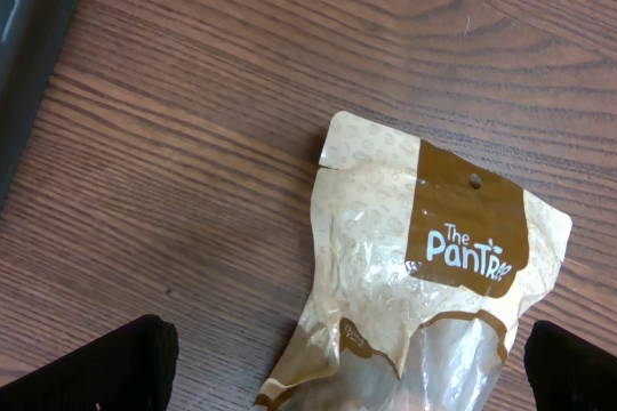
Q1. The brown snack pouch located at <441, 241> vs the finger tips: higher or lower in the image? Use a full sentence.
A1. In the image, the brown snack pouch located at <441, 241> appears higher than the finger tips.

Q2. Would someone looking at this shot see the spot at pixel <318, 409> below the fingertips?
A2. Yes.

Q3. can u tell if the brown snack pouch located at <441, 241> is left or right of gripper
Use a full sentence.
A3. The brown snack pouch located at <441, 241> is positioned to the gripper's right.

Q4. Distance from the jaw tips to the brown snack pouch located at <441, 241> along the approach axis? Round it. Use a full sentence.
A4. The approach-axis offset between the TCP and the brown snack pouch located at <441, 241> is 0.07 meters.

